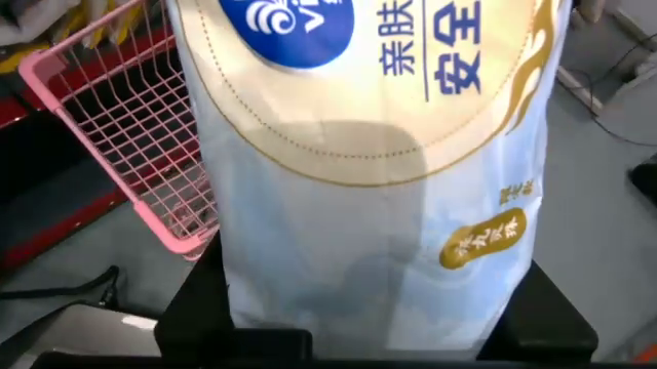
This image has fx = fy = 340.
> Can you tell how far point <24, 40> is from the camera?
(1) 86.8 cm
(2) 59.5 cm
2
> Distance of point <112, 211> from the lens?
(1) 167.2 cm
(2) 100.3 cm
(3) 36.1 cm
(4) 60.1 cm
2
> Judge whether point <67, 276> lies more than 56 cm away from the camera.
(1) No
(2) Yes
2
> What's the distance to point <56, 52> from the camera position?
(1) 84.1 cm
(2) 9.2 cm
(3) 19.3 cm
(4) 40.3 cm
4
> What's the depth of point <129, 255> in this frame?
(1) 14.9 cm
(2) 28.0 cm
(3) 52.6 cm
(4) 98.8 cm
4
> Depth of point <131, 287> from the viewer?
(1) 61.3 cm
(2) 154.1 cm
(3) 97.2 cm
3
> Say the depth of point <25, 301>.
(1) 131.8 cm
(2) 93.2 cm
2
